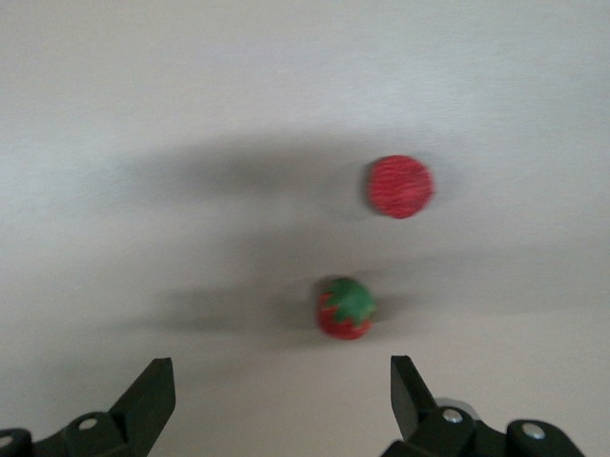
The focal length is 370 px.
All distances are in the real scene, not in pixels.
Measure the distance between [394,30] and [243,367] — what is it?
21.1 centimetres

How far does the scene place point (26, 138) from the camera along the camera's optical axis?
0.208 meters

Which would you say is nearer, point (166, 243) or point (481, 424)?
point (481, 424)

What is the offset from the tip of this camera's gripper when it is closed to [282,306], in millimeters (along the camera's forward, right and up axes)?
(59, -4, 14)

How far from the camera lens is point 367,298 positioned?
209 mm

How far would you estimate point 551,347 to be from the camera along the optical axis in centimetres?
21.5

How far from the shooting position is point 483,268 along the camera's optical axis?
0.207m

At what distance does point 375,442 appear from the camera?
0.242 meters

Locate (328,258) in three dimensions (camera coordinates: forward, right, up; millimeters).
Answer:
(213, 12, -16)

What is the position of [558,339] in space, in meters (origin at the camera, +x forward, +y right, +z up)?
(0.214, 0.147, -0.064)

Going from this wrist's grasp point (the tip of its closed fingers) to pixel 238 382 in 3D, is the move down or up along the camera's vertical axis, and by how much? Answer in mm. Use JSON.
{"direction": "down", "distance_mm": 39}

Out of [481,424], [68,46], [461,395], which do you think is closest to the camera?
[481,424]

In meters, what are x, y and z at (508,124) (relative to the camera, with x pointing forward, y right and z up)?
(0.186, 0.102, 0.054)

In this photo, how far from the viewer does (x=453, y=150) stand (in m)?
0.192

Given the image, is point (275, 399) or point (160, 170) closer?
point (160, 170)

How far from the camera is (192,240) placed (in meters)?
0.216

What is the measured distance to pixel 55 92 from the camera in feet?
0.657

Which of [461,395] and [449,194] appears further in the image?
[461,395]

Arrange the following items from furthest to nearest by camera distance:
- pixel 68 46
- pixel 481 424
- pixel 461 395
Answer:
1. pixel 461 395
2. pixel 68 46
3. pixel 481 424

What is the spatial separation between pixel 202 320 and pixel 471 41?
214 millimetres

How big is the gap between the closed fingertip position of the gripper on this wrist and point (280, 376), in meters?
0.079

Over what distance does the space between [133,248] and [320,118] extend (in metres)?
0.134

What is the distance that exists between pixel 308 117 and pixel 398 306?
119mm

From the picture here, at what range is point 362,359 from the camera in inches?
8.94

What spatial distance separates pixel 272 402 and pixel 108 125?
196mm

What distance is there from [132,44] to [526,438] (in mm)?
232

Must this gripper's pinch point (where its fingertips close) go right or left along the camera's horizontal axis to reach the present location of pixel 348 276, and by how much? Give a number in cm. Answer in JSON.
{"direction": "right", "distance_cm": 3.5}
